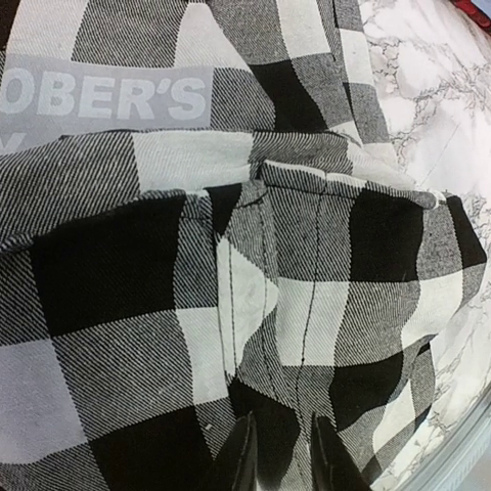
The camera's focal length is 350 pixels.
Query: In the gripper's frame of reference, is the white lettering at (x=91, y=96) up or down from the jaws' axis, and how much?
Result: 3.7 in up
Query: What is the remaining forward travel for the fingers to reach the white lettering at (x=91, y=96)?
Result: roughly 1.9 in
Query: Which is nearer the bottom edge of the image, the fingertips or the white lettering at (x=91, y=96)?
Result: the fingertips
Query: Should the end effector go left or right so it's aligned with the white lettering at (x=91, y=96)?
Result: left
